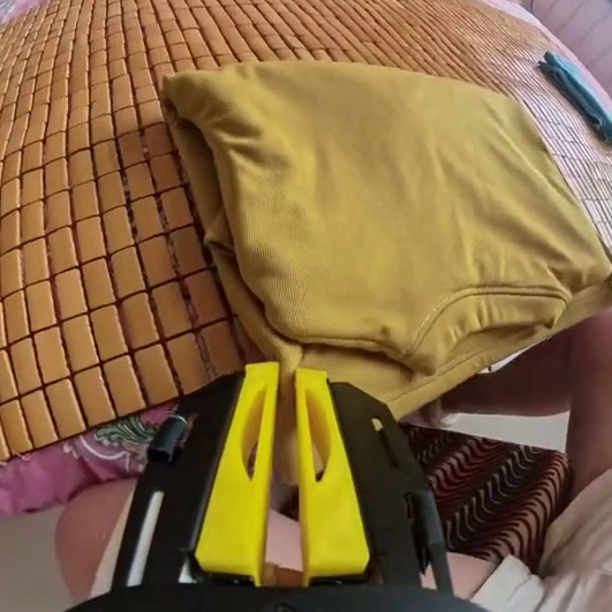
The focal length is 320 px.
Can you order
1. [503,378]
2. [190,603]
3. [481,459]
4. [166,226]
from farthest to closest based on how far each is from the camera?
[503,378]
[481,459]
[166,226]
[190,603]

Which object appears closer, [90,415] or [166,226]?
[90,415]

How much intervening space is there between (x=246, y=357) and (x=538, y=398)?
51.2cm

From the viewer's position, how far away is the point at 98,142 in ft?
0.816

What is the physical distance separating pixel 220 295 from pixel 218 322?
19mm

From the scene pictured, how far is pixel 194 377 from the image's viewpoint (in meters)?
0.207

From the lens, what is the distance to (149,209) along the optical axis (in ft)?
0.782

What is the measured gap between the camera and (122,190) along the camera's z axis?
0.791ft

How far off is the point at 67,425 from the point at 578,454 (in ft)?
1.646

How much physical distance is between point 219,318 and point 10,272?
18.4 centimetres

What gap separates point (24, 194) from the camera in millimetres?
219

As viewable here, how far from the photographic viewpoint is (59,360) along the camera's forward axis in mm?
190

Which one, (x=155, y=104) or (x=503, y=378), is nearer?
(x=155, y=104)

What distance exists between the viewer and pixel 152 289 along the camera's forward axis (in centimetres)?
22.0

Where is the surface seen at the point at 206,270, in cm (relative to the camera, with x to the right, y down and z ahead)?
(-7.2, -2.7, 23.1)

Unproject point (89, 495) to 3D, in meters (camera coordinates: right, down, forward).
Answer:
(-0.163, 0.134, 0.180)

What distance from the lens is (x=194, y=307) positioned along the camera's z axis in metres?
0.221

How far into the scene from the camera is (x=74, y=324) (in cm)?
20.1

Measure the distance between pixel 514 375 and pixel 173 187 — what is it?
0.582m

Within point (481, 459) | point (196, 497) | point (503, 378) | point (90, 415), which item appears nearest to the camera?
point (196, 497)

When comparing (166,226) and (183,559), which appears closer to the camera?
(183,559)

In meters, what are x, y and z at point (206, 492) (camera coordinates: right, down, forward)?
(-0.023, 0.043, 0.065)

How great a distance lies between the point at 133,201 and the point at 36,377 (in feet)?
0.512
